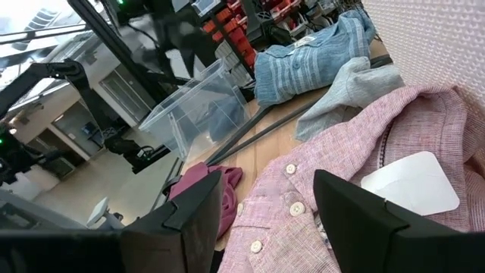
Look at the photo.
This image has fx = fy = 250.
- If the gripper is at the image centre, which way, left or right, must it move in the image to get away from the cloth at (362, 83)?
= left
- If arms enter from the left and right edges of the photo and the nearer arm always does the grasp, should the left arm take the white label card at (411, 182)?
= no
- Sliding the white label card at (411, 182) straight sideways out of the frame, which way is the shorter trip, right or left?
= right
